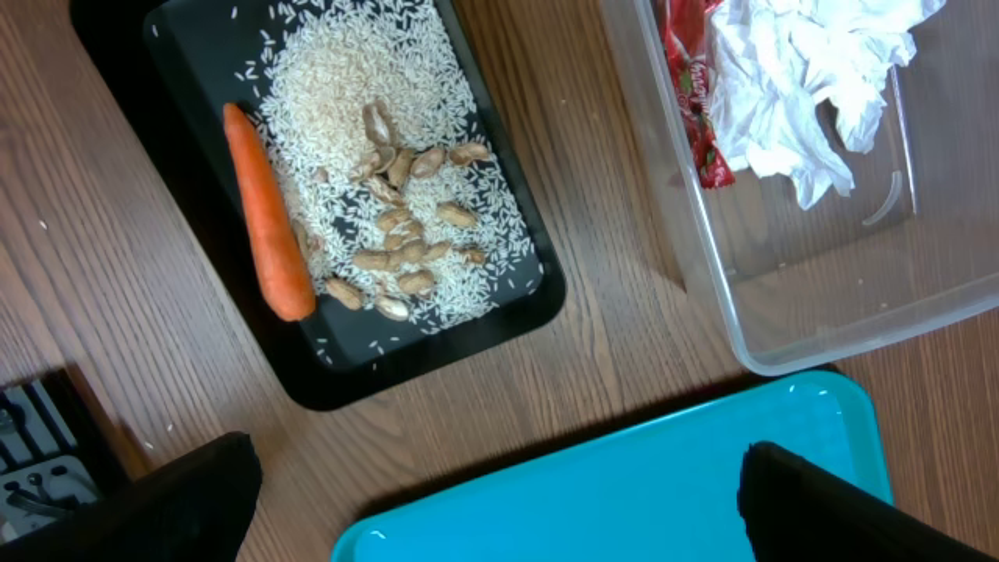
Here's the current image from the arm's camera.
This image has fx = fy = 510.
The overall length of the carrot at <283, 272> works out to 13.4 cm.
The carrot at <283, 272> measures 2.2 cm across.
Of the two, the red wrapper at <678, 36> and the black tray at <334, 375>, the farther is the black tray.
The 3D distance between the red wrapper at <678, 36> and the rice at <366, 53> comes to 17.7 cm.
